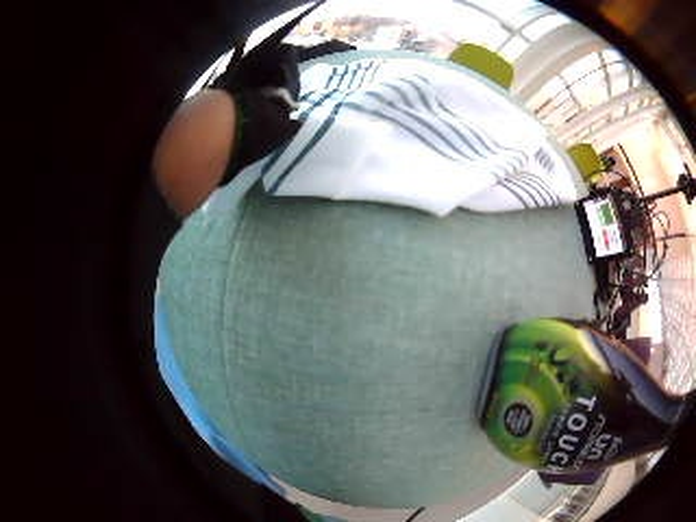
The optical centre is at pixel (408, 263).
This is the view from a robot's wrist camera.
distance from camera to the surface at x=392, y=342?
=> It's 4.4 in away.
distance from camera to the surface at x=268, y=194?
=> It's 4.2 in away.
distance from camera to the surface at x=481, y=190?
=> It's 5.2 in away.
distance from camera to the surface at x=312, y=320?
=> It's 4.0 in away.
distance from camera to the surface at x=316, y=379?
=> It's 3.6 in away.
distance from camera to the surface at x=331, y=251?
=> It's 4.5 in away.
Could you tell me how far apart the surface at x=481, y=190 and the surface at x=331, y=251 really are?
=> My estimate is 5.0 in.
